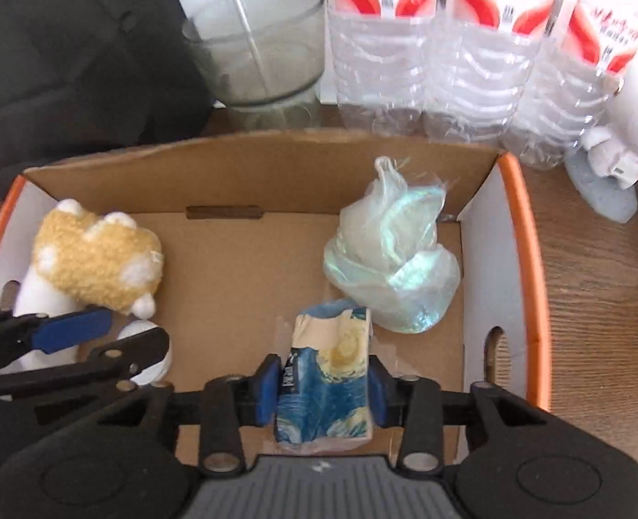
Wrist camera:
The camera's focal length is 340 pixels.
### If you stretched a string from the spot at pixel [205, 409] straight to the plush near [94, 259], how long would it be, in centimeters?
My estimate is 14.0 cm.

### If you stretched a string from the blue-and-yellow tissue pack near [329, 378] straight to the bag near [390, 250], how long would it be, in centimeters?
My estimate is 5.7 cm.

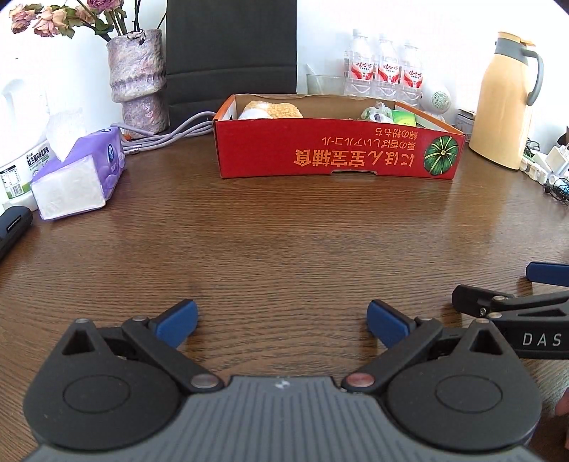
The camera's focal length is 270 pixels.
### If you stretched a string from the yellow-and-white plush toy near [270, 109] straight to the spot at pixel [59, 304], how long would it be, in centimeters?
My estimate is 39.7 cm.

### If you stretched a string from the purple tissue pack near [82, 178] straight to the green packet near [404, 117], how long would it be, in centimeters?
My estimate is 47.7 cm.

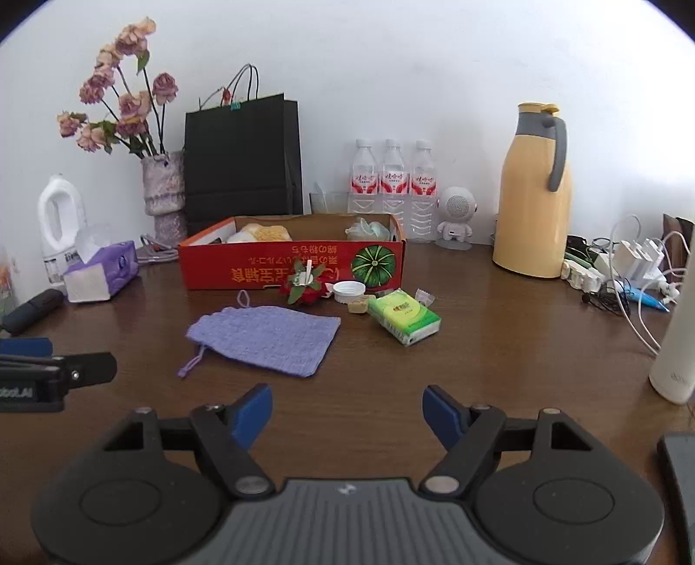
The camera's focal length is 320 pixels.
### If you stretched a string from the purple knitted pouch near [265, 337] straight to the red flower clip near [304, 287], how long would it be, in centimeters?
My estimate is 9.1 cm.

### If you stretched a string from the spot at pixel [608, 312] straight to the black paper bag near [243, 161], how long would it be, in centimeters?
My estimate is 71.8 cm.

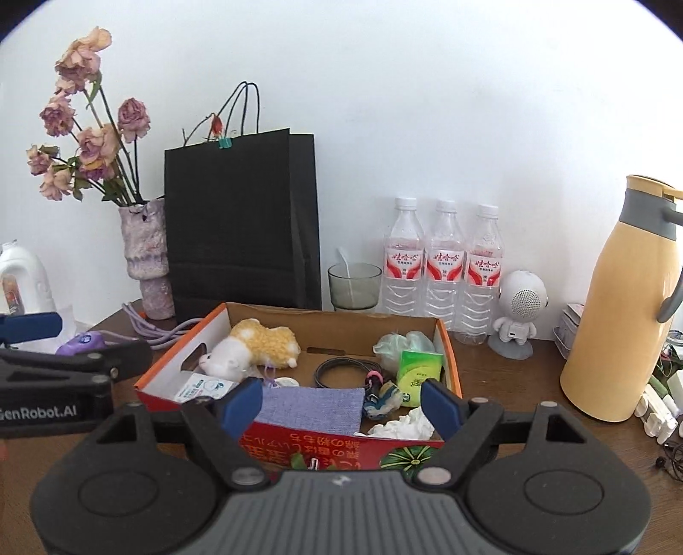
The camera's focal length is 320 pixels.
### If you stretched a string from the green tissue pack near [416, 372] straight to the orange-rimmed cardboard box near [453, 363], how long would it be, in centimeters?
My estimate is 4.5 cm.

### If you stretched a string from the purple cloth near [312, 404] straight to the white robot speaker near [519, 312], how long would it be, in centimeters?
My estimate is 33.2 cm.

